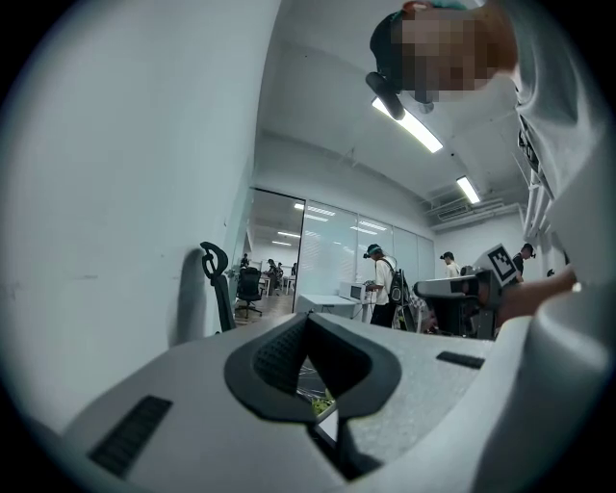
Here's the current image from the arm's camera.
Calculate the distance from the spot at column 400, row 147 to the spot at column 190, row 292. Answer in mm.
around 3364 millimetres
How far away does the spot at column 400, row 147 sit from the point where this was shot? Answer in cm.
around 207.0 centimetres
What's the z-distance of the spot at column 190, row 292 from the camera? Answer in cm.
around 61.5 centimetres
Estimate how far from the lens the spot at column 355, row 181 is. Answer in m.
around 2.850 metres
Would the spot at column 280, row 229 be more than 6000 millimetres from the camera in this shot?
nope
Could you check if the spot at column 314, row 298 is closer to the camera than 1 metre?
nope
